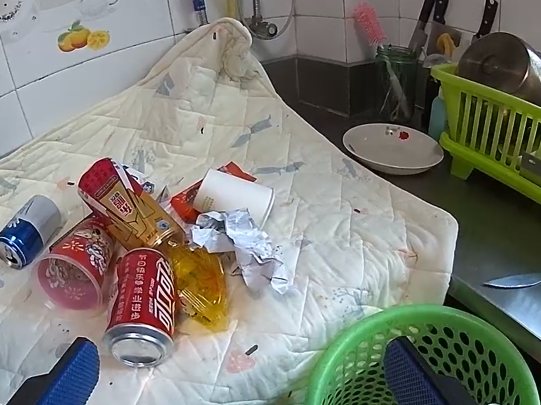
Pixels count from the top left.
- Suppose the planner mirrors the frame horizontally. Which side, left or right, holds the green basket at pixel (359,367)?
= left
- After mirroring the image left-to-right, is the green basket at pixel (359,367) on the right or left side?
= left
